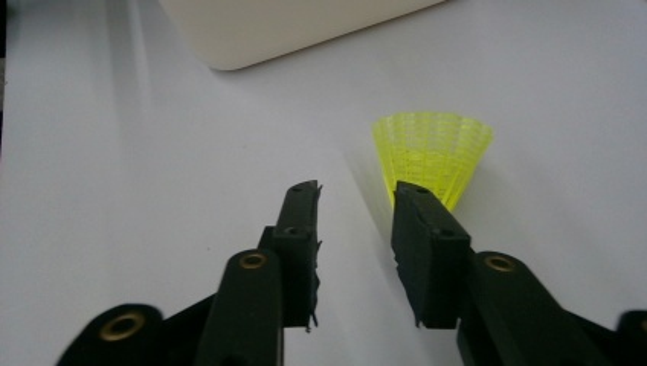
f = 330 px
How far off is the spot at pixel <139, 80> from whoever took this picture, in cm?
approximately 27.0 cm

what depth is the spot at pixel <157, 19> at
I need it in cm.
approximately 30.2 cm

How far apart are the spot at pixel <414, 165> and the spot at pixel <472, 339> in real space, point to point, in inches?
approximately 4.2 in

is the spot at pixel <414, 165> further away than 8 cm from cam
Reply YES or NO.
YES

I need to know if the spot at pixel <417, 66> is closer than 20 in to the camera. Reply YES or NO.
YES

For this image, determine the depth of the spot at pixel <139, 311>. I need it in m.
approximately 0.061 m

